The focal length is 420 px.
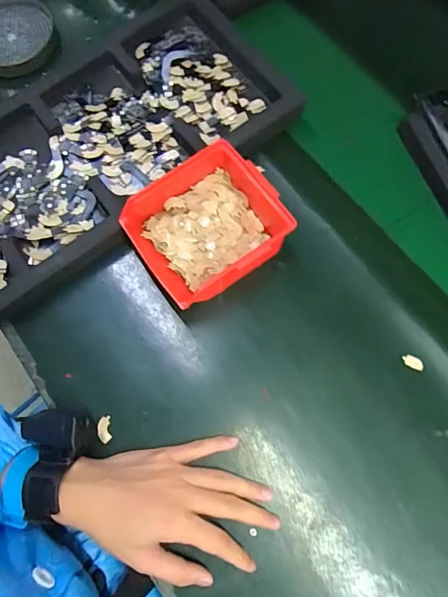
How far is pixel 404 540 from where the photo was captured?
0.389 metres

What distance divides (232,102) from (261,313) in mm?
250

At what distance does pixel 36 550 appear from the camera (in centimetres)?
33.5

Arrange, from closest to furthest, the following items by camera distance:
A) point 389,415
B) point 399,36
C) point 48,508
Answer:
point 48,508
point 389,415
point 399,36

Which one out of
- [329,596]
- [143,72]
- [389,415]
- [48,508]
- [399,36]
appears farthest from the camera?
[399,36]

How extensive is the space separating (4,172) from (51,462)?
32.4 cm

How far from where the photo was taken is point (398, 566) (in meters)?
0.380

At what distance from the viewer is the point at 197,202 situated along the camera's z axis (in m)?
0.446

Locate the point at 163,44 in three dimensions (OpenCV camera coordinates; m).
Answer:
(-0.076, -0.309, 0.508)

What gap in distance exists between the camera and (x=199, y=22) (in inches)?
20.61

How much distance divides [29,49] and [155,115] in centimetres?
20.8

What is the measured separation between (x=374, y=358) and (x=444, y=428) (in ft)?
0.279

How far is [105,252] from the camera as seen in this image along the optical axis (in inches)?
16.67

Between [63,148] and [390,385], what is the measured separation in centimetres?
43.3

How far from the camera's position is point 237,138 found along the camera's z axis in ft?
1.521

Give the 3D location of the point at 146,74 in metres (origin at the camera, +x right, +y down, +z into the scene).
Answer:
(-0.095, -0.267, 0.495)

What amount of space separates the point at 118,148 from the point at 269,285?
0.231 m

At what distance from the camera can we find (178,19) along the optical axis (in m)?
0.511

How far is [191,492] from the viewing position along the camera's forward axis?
35.3 cm

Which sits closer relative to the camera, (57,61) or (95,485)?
(95,485)

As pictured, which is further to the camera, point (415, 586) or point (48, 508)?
point (415, 586)

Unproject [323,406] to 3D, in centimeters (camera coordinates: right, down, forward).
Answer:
(9.8, 11.0, 43.4)
